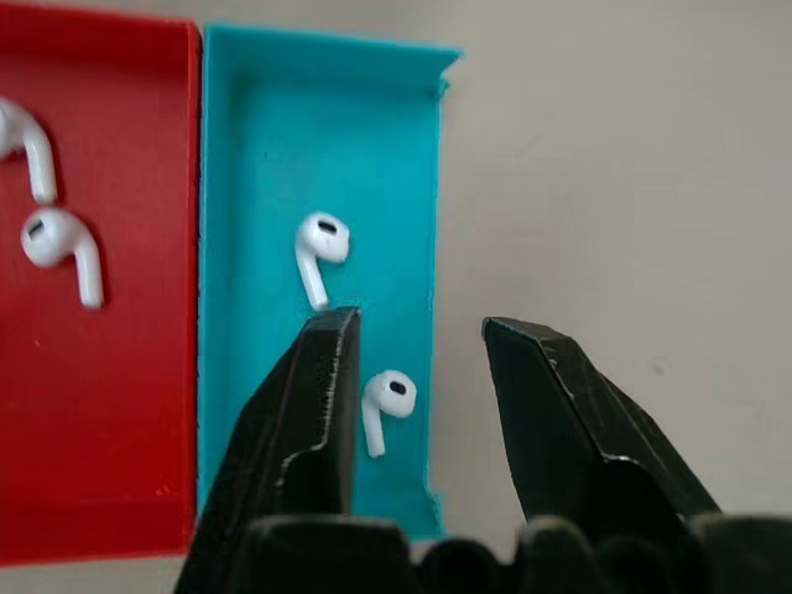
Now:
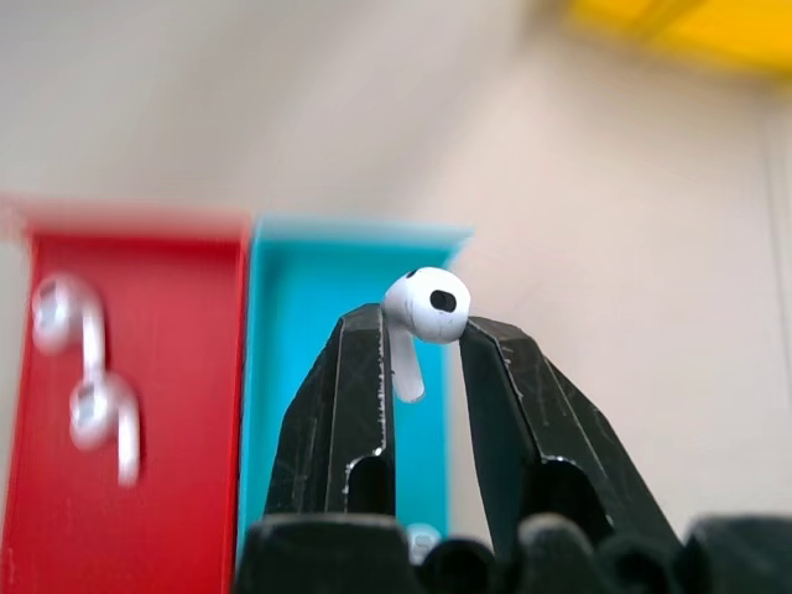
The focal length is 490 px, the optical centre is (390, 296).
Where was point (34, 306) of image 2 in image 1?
[24, 126]
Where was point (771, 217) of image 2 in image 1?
out of view
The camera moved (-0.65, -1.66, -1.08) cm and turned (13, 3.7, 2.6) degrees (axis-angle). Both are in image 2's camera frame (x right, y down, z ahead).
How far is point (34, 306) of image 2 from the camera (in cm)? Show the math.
Same point in image 1: (24, 126)
Lens distortion: small
With the camera's turn undone = (24, 126) rotated by (-13, -3.7, -2.6) degrees = (-13, 255)
Parallax in y = 255 − 306 = -51 px
Pixels from centre = 255 − 296 = -41 px
Depth = (focal length × move down − pixels from centre × move ahead) ÷ parallax = (490 × (-1.66) − (-41) × (-1.08)) ÷ (-51) = (-813.4 − 44.28) ÷ (-51) = -857.68 ÷ (-51) = 16.8 cm
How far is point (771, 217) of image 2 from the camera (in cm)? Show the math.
Same point in image 1: out of view, so can't triangulate
Depth ≈ 23.7 cm
